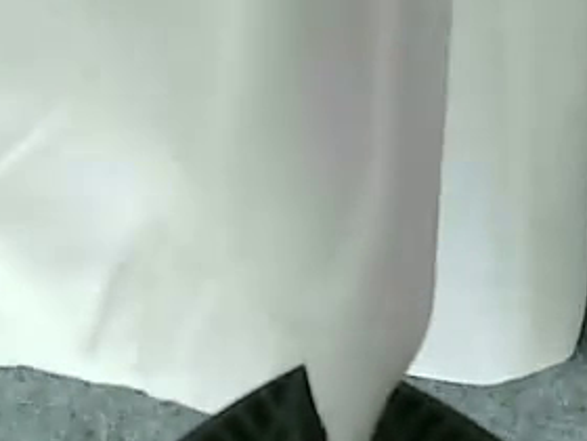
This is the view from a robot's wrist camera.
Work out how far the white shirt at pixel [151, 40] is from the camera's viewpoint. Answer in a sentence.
The depth of the white shirt at pixel [151, 40] is 16.5 cm.
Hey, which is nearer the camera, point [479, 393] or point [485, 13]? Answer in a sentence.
In this photo, of point [479, 393] and point [485, 13], the one closer to the camera is point [485, 13].
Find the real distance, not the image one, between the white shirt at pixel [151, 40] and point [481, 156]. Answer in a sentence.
Taking depth into account, the white shirt at pixel [151, 40] and point [481, 156] are 6.3 cm apart.
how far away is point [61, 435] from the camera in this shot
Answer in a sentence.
Measured from the camera, point [61, 435] is 21.1 cm away.
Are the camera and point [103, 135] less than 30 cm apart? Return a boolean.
True
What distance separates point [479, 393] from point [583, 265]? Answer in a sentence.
Taking depth into account, point [479, 393] and point [583, 265] are 3.5 cm apart.
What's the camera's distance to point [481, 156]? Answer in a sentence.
The estimated depth of point [481, 156] from the camera is 17.8 cm.
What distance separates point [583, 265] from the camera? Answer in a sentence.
The camera is separated from point [583, 265] by 18.3 cm.
